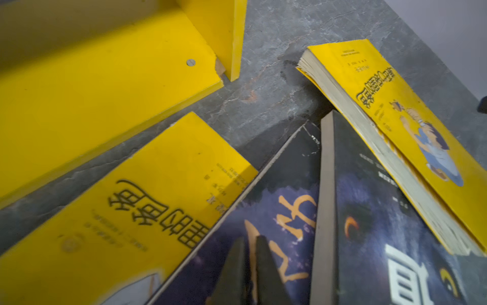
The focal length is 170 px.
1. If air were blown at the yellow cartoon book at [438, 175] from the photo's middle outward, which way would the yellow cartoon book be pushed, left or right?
Right
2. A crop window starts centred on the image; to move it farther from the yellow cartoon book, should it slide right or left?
Left
